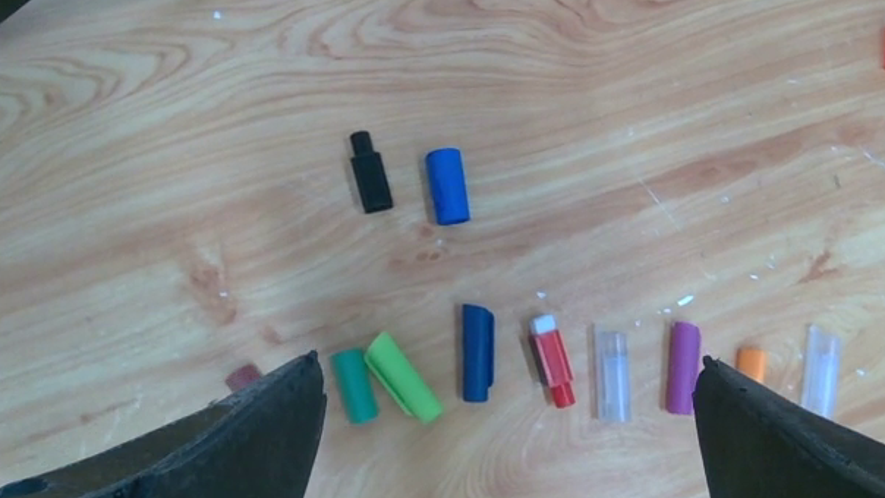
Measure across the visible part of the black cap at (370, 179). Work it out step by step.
True size ≈ 3.5 cm
Opposite edges: (358, 132), (379, 212)
Apparent size = √((379 - 358)² + (212 - 132)²) = 83 px
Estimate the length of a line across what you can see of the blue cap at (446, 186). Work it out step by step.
True size ≈ 3.2 cm
Opposite edges: (441, 148), (452, 224)
Apparent size = √((452 - 441)² + (224 - 148)²) = 77 px
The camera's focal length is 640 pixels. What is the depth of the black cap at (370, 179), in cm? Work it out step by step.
Depth = focal length · true size / apparent size = 640 · 3.5 / 83 = 27.0 cm
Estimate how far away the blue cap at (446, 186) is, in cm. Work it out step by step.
Depth = focal length · true size / apparent size = 640 · 3.2 / 77 = 26.6 cm
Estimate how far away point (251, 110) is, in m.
0.27
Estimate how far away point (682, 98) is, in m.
0.31
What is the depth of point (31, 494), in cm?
7.2
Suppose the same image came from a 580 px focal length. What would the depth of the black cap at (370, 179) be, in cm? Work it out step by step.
Depth = focal length · true size / apparent size = 580 · 3.5 / 83 = 24.5 cm
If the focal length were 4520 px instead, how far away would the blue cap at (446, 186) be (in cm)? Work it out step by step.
Depth = focal length · true size / apparent size = 4520 · 3.2 / 77 = 187.8 cm
